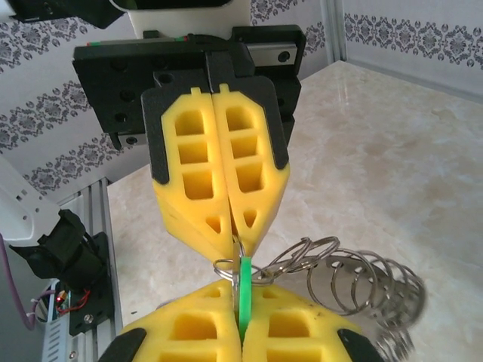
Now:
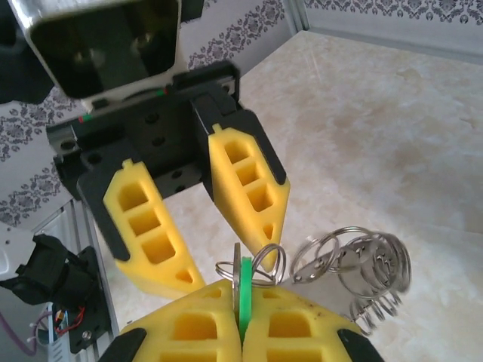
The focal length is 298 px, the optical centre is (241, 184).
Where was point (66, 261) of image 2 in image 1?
[81, 241]
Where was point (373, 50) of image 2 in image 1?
[409, 88]
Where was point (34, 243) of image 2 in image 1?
[59, 217]
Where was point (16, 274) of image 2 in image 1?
[37, 244]
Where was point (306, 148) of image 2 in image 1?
[335, 169]
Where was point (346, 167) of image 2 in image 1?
[374, 192]
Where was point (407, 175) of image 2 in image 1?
[436, 208]
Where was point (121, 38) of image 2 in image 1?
moved
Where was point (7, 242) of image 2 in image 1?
[36, 210]
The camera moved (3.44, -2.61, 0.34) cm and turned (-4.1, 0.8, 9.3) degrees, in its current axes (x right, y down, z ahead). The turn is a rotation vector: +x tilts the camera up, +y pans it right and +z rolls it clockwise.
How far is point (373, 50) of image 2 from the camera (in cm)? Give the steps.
In image 1: (409, 88)
Lens distortion: small
With the camera's turn undone = (409, 88) rotated by (4.1, -0.8, -9.3) degrees = (389, 38)
Disparity in x = 389 - 373 = 16 px
Pixels from centre = 389 - 241 = 148 px
Depth = (focal length * move right - pixels from centre * move ahead) / disparity = (298 * 3.44 - 148 * 0.34) / 16 = (1025.12 - 50.32) / 16 = 974.8 / 16 = 60.9 cm
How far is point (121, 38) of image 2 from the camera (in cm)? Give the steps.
In image 1: it moved, so can't triangulate
Depth ~ 9.8 cm
